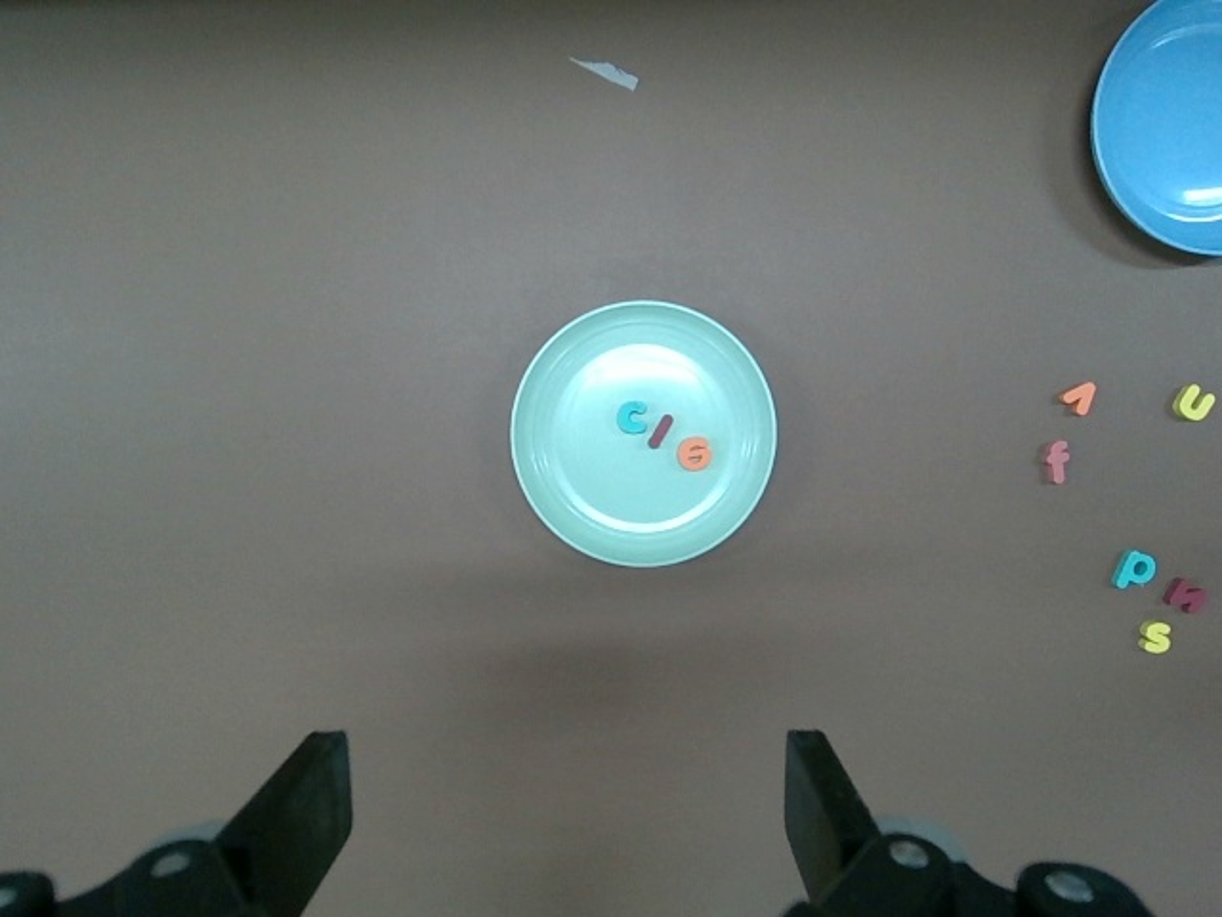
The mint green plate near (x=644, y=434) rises 2.0 centimetres from the tabletop.
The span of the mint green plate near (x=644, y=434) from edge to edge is 19.6 centimetres.
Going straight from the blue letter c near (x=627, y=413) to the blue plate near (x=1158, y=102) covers 45.6 centimetres.
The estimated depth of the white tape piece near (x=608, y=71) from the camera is 54.9 centimetres.
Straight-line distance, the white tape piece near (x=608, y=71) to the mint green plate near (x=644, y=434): 27.2 centimetres.
